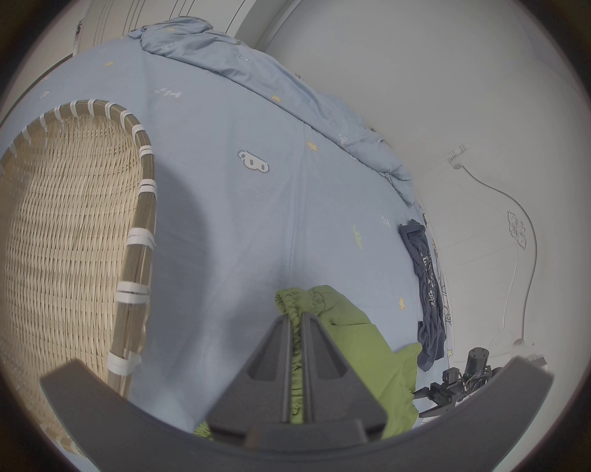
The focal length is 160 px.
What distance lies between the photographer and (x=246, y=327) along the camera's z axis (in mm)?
137

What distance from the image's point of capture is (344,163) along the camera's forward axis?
1.395ft

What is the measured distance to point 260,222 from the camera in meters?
0.19

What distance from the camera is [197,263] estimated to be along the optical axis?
135 millimetres

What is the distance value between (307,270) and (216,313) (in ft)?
0.40

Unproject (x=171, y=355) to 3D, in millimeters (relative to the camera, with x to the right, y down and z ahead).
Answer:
(-103, 100, 90)

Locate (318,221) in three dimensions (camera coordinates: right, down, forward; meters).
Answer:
(0.038, -0.025, 0.258)

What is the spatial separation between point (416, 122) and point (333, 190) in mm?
1600

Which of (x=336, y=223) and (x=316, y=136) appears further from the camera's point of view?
(x=316, y=136)

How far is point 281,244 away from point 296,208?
6.7 centimetres

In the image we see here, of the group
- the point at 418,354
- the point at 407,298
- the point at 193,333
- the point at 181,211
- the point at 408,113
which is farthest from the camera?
the point at 408,113

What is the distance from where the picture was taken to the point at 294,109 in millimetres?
372

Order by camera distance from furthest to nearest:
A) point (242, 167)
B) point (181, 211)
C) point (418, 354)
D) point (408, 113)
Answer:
point (408, 113) > point (418, 354) > point (242, 167) > point (181, 211)

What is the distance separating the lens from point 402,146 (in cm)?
128.2

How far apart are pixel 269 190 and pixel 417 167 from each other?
1.46 metres

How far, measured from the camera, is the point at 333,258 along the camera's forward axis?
0.802 ft

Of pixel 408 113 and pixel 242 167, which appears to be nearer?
pixel 242 167

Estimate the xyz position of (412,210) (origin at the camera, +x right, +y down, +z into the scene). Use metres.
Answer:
(0.657, -0.145, 0.769)

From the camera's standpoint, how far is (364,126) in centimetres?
58.2

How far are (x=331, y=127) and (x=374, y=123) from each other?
1.18 meters

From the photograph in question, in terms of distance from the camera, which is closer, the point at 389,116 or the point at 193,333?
the point at 193,333

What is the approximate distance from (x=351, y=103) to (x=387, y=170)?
930mm

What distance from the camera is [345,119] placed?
46.5cm
